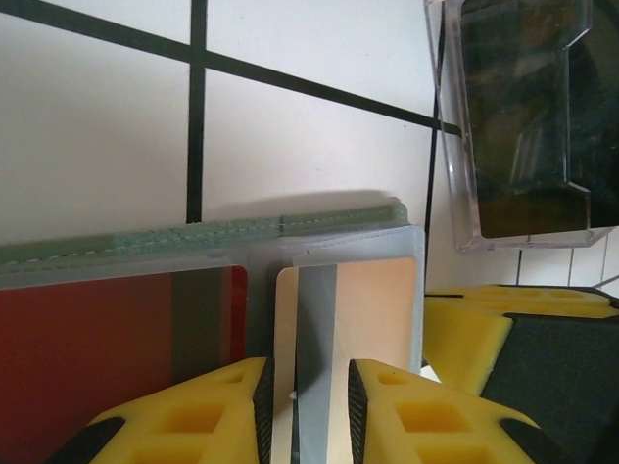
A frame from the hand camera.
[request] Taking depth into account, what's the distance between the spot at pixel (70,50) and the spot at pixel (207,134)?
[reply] Approx. 1.2 in
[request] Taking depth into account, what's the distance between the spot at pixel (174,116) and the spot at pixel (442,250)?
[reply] Approx. 4.9 in
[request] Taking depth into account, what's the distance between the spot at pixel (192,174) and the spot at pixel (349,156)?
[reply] Approx. 2.1 in
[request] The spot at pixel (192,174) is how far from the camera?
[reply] Approx. 3.6 in
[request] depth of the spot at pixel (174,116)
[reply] Approx. 3.4 in
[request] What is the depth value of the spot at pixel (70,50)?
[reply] Approx. 2.8 in
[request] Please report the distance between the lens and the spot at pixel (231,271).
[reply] Approx. 3.2 in
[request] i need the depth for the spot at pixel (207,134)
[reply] Approx. 3.6 in
